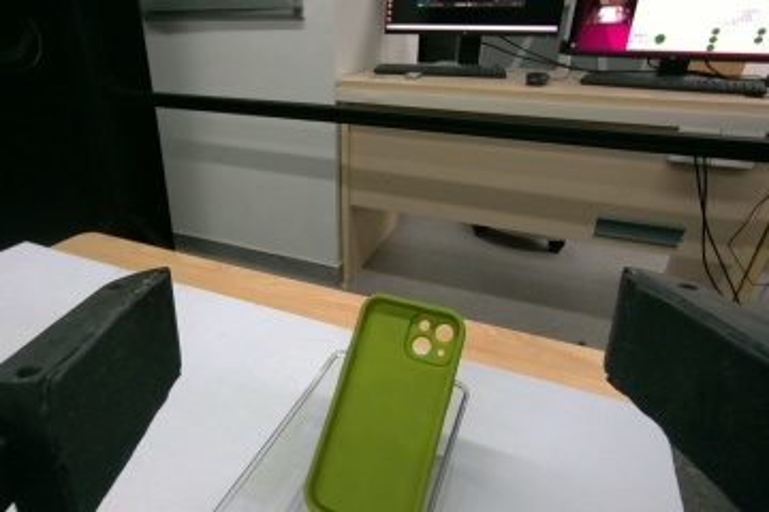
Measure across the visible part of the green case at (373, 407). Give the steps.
Real span ≈ 7.4 cm
Endpoints: (333, 398), (441, 424)
Apparent span = √((441 - 333)² + (424 - 398)²) = 111 px
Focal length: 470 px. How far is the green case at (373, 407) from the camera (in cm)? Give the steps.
Depth = focal length · real span / apparent span = 470 · 7.4 / 111 = 31.3 cm
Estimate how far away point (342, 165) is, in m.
1.559
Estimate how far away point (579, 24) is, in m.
1.441
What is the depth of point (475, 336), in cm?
51.0
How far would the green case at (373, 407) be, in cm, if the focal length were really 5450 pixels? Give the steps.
Depth = focal length · real span / apparent span = 5450 · 7.4 / 111 = 363.3 cm
